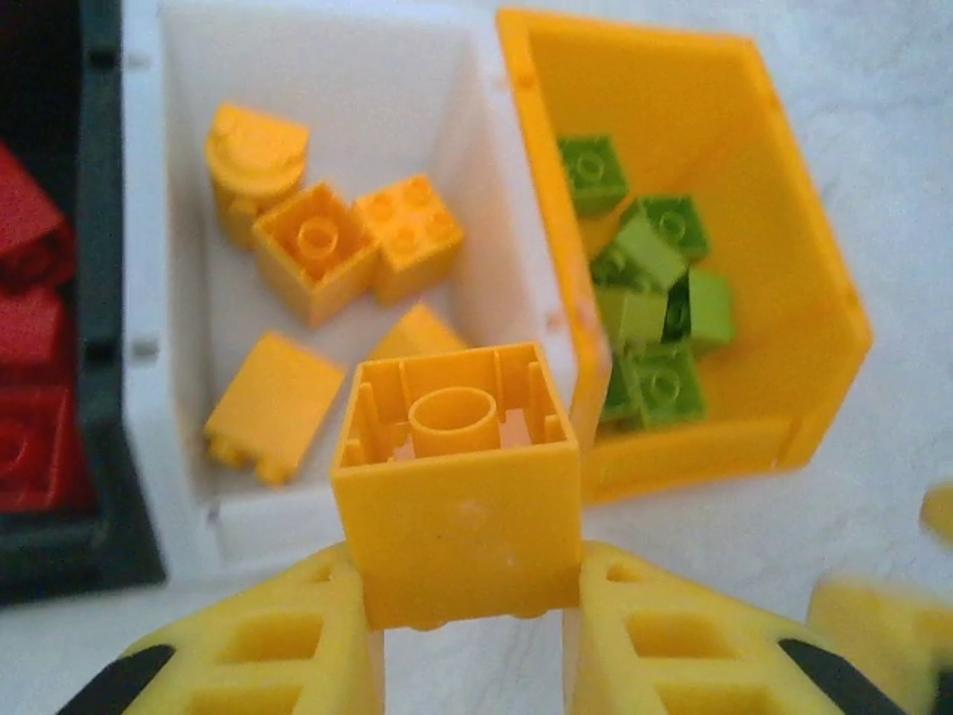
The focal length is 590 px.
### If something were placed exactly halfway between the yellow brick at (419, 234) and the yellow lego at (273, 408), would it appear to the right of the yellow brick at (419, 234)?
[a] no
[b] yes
a

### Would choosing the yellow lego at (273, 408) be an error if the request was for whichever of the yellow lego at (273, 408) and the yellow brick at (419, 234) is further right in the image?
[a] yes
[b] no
a

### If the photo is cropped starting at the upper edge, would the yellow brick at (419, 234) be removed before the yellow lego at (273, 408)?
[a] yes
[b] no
a

